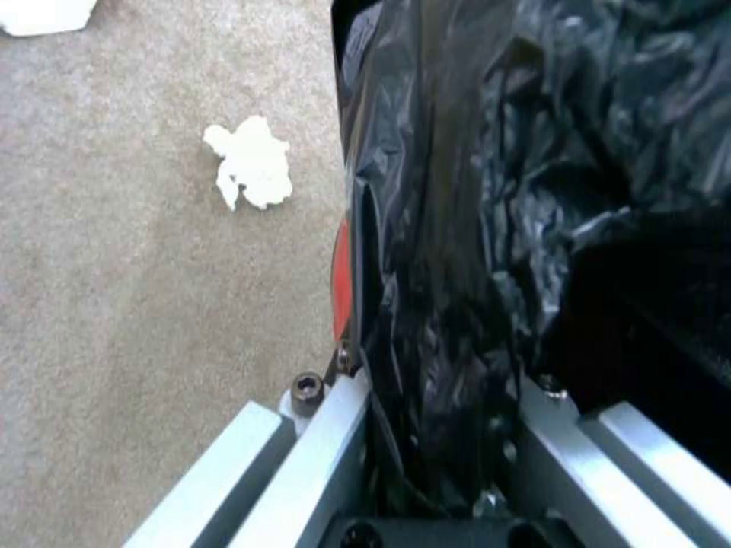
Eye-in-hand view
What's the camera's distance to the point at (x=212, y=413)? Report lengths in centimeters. Somewhere near 32.4 centimeters.
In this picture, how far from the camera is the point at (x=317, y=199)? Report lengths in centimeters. 45.2 centimeters.
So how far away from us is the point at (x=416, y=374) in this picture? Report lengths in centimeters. It's about 10.3 centimeters away.
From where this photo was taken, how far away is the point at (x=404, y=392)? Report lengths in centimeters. Roughly 10.6 centimeters.
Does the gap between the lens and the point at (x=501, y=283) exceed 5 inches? No
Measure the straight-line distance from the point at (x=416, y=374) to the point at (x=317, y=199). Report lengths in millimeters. I'd say 365 millimeters.
